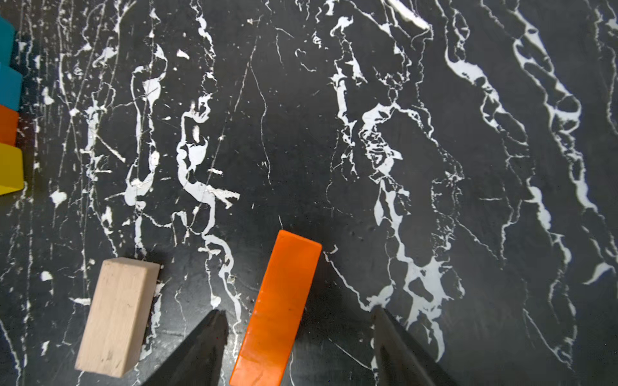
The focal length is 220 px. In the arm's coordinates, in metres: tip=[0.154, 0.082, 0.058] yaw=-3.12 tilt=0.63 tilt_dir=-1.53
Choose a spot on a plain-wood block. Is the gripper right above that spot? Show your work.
Plain-wood block: pixel (117, 317)
Where the gripper would land: (302, 295)
Offset right in the picture ~ -0.113 m
Offset up in the picture ~ -0.014 m
Picture right, in the arm's axes = (cos(yaw), sin(yaw)) = (cos(-3.12), sin(-3.12)) = (-1.000, -0.022)
Picture up, in the arm's axes = (-sin(yaw), cos(yaw)) = (0.022, -1.000)
Move = offset right * picture right + offset up * picture up = -0.113 * (-1.000, -0.022) + (-0.014) * (0.022, -1.000) = (0.113, 0.016) m
New position = tip + move = (0.154, 0.082) + (0.113, 0.016) = (0.267, 0.098) m
Distance to move = sqrt(0.113**2 + 0.016**2) = 0.114 m
Lined up (within 0.02 m)? 0.114 >= 0.02, so no
